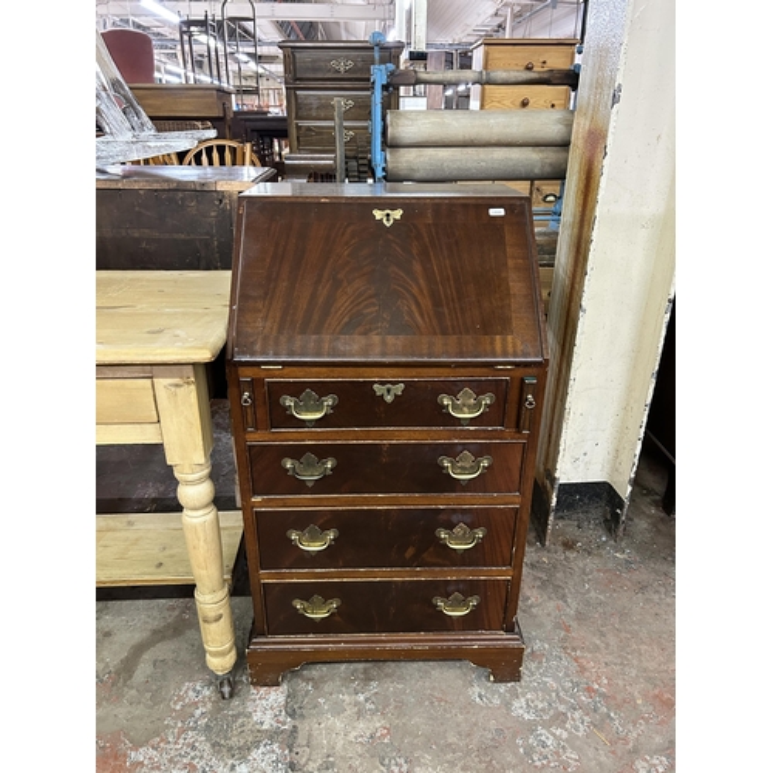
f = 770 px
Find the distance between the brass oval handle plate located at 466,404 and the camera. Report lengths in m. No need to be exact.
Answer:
1.37 meters
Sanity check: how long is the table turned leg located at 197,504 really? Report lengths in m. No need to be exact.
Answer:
0.61 meters
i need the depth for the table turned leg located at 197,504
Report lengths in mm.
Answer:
1420 millimeters
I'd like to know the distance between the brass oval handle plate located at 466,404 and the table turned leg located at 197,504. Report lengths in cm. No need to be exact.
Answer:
52 centimeters
